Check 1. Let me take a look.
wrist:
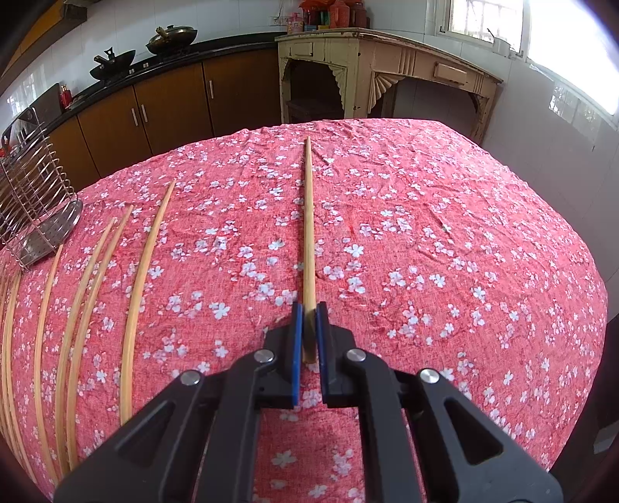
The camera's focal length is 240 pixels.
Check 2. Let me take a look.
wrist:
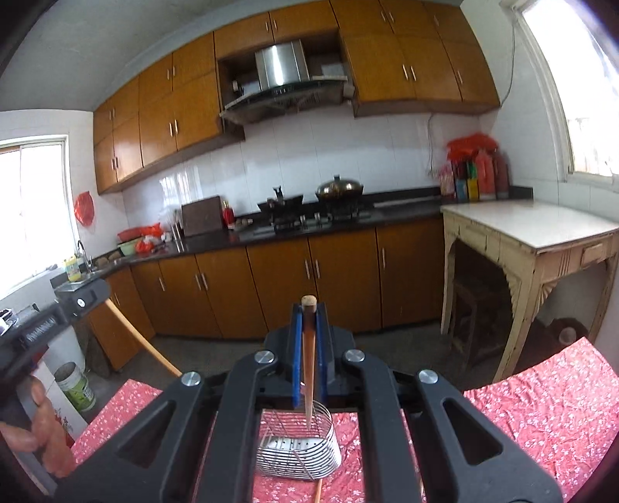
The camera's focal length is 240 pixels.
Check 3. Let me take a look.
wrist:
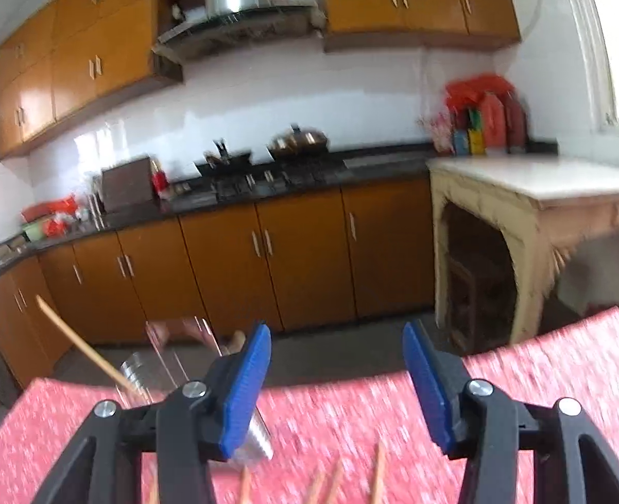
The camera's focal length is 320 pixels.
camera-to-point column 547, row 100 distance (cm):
114.7
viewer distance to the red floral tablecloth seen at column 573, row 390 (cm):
28.1
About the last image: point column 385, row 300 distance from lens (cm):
148.9
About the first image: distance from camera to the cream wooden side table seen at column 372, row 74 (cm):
47.2
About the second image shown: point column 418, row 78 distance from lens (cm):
108.1
